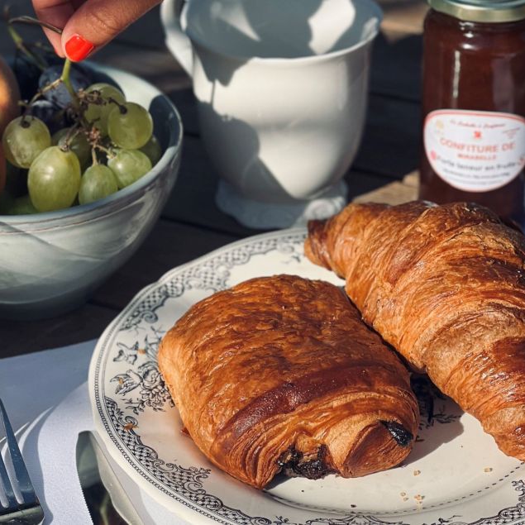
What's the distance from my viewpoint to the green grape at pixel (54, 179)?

66.9 centimetres

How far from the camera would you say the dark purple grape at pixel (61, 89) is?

71.6 centimetres

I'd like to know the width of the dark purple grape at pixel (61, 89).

2.5 centimetres

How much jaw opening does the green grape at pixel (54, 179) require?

2.4 centimetres

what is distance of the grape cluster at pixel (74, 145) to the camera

70.0 centimetres

